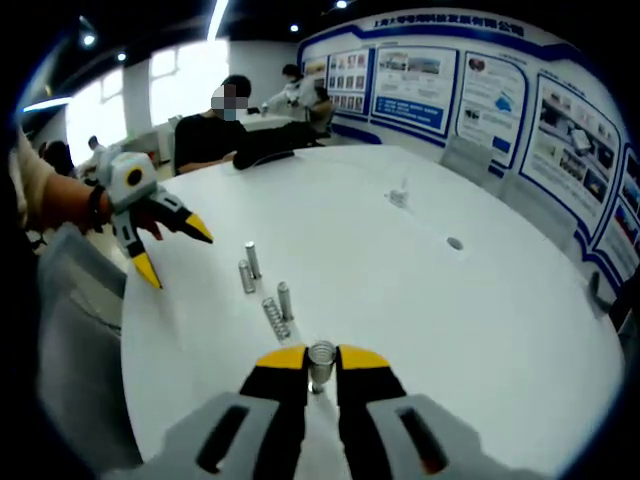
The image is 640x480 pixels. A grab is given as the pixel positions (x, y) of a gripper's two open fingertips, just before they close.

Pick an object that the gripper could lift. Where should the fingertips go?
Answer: [[233, 270], [262, 249]]

